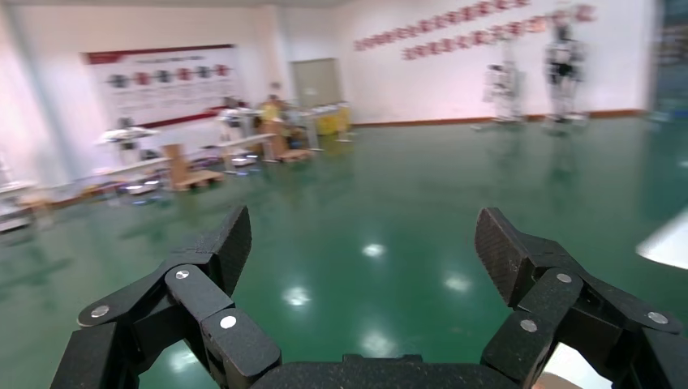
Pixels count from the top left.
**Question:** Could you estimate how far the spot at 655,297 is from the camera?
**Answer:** From where the picture was taken, the spot at 655,297 is about 1.76 m away.

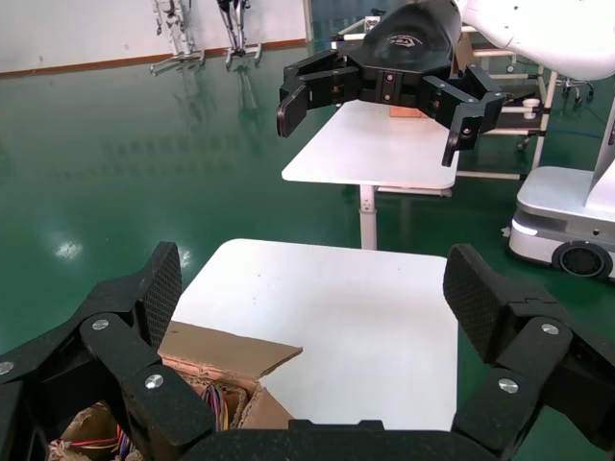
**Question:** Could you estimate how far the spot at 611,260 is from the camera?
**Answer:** From where the picture was taken, the spot at 611,260 is about 1.63 m away.

